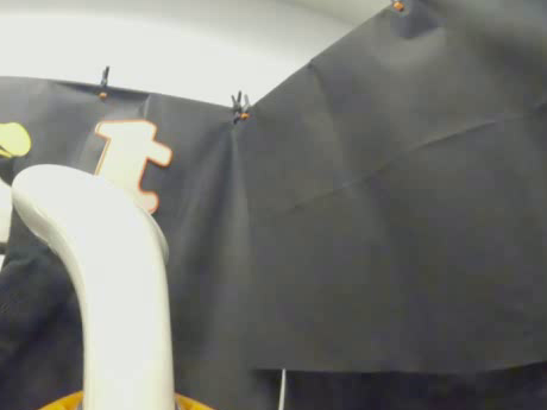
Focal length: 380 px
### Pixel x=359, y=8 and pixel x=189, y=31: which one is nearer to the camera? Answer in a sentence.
The closer one is pixel x=189, y=31.

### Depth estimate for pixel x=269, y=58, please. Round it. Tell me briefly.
Looks like 52 in.

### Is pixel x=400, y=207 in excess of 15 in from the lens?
Yes

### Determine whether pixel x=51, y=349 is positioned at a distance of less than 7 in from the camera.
No

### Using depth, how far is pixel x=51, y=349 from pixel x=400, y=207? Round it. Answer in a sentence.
It's about 21 in.

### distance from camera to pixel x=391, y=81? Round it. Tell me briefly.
24 in.

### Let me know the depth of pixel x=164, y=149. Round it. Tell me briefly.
Estimated at 35 in.

